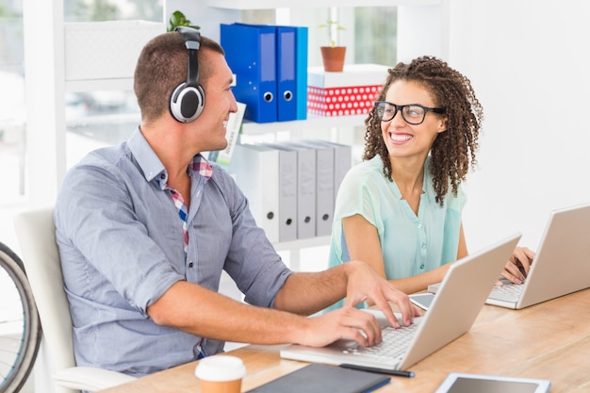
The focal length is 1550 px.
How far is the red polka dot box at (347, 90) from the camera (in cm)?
519.5
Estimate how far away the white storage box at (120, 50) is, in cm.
459.8
